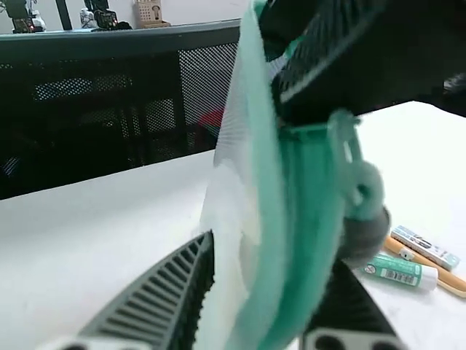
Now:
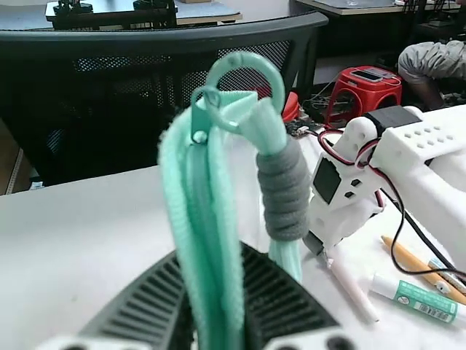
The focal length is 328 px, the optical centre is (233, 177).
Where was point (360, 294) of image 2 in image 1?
hidden
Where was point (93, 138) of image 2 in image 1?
[58, 171]
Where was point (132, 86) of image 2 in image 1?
[95, 114]
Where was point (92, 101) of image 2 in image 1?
[55, 132]
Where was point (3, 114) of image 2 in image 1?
out of view
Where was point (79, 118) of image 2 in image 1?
[42, 150]
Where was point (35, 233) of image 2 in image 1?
out of view
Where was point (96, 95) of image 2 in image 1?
[58, 126]
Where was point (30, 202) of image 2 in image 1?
out of view
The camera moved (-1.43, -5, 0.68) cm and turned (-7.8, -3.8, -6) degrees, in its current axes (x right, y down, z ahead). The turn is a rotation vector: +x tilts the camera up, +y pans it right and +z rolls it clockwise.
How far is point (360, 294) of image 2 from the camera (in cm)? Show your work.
Match in image 1: hidden, so can't triangulate
Estimated depth ≈ 27.7 cm
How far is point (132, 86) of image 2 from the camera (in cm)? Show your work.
Match in image 1: (95, 114)
Lens distortion: small
Corrected for the turn = (95, 114) rotated by (7.8, 3.8, 6) degrees = (125, 55)
Shift in y = 55 − 86 = -31 px
Pixels from centre = 55 − 177 = -122 px
Depth = (focal length × move down − pixels from centre × move ahead) / shift = (328 × (-5) − (-122) × 0.68) / (-31) = (-1640 − (-82.96)) / (-31) = -1557.04 / (-31) = 50.2 cm
